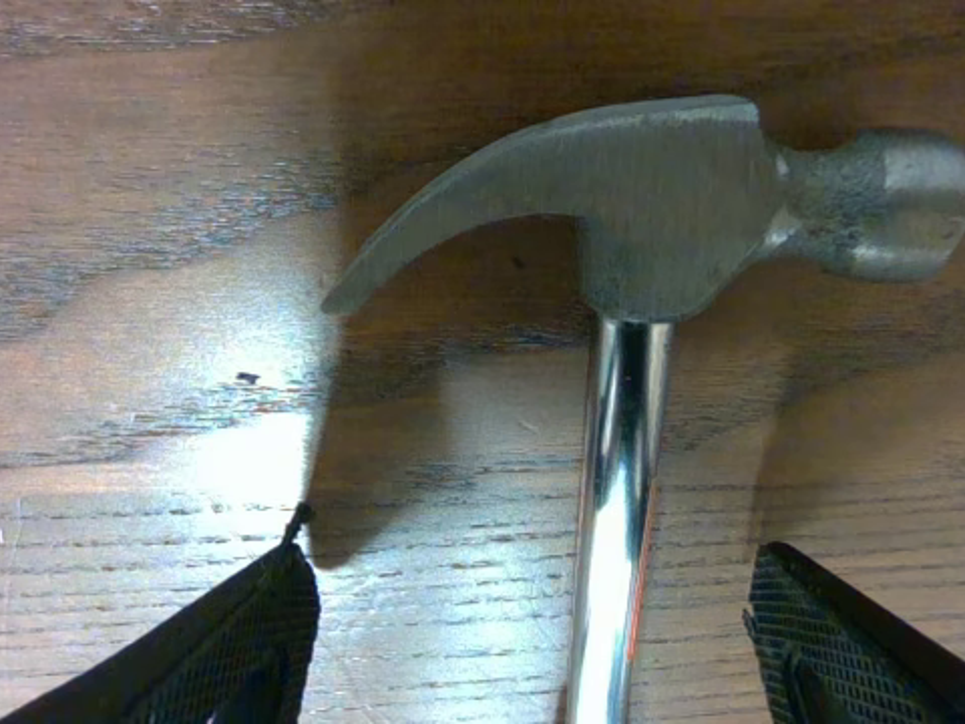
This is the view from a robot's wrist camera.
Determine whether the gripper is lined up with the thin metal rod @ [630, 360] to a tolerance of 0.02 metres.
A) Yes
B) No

B)

